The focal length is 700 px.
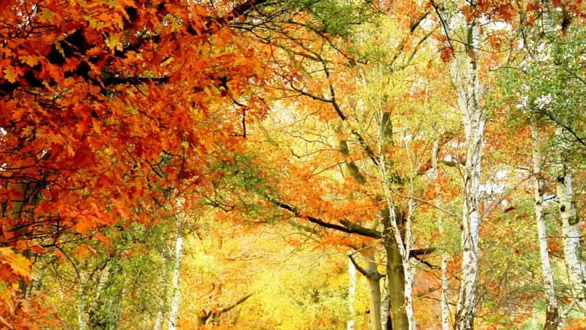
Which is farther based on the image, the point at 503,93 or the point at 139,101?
the point at 503,93

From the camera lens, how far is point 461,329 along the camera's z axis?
51.7 ft

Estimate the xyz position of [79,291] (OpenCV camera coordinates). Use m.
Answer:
(-4.48, 2.66, 14.53)

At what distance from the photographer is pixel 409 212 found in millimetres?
19662

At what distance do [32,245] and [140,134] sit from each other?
109 inches

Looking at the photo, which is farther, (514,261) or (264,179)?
(514,261)

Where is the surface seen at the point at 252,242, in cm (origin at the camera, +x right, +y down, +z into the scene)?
(-169, 323, 2914)

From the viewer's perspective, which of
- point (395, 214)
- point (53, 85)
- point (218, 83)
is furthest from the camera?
point (395, 214)

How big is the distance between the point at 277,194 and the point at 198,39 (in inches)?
401

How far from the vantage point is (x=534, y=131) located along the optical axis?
1566 centimetres

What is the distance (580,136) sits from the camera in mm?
10298

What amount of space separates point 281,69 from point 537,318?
1638 cm

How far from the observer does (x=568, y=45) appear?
10.5 metres

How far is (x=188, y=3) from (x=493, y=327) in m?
7.07

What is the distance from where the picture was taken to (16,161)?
8557mm

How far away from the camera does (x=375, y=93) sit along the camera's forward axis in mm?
18983

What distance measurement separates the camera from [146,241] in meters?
15.5

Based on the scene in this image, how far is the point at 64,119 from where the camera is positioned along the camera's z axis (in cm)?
752

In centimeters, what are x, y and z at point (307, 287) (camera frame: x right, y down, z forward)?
(62, 546, 3121)

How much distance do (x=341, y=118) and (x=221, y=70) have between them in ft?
40.3

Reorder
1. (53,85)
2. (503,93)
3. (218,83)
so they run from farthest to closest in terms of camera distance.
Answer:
1. (503,93)
2. (218,83)
3. (53,85)

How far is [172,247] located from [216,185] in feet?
15.5

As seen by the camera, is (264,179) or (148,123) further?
(264,179)
